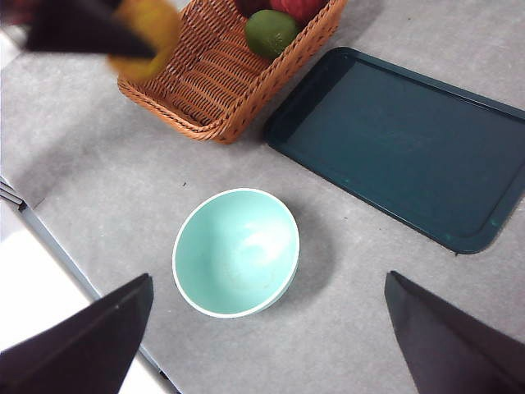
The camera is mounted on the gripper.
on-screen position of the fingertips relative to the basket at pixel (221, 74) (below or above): below
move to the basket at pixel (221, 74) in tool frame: left by 65 mm, up by 44 mm and forward by 426 mm
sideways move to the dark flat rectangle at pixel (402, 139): right by 141 mm
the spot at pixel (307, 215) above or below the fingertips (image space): above
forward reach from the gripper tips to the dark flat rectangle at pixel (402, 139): 285 mm
